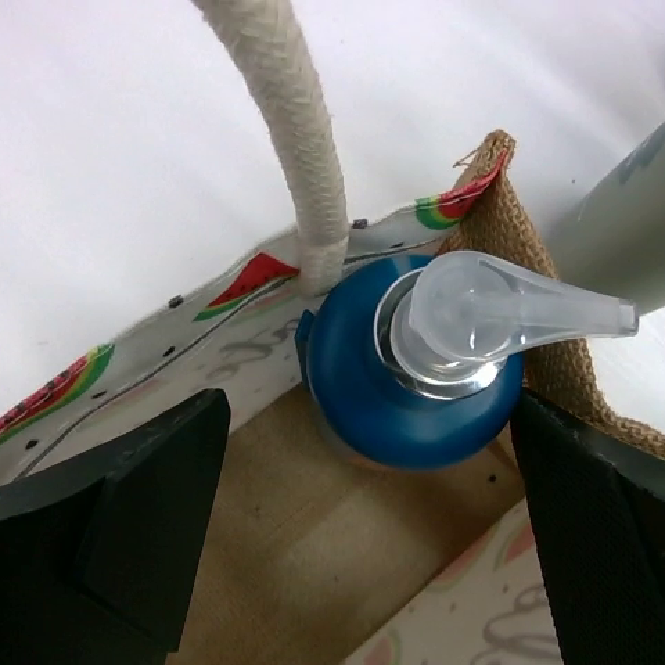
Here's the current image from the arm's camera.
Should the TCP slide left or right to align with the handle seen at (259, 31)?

Left.

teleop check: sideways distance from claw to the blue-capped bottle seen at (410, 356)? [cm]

Right 0.8 centimeters.

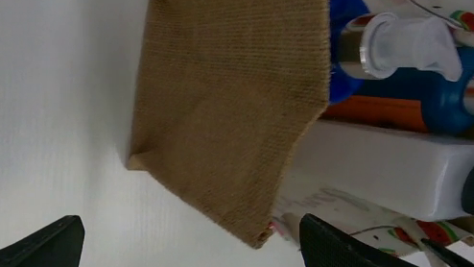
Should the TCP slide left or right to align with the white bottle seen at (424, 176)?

Right.

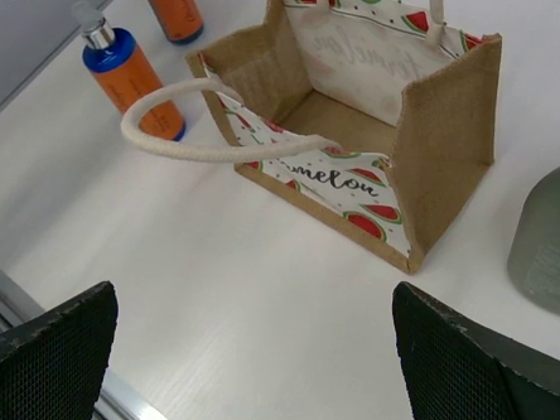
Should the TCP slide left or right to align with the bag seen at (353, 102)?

Right.

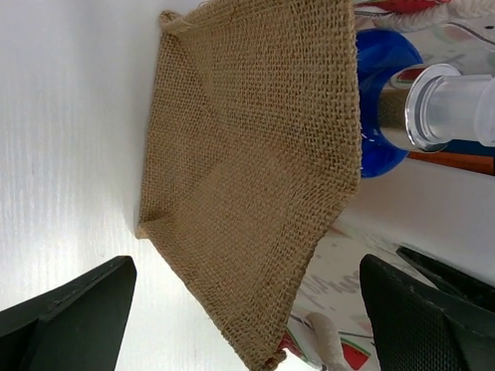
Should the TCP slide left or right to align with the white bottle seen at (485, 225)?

Right.

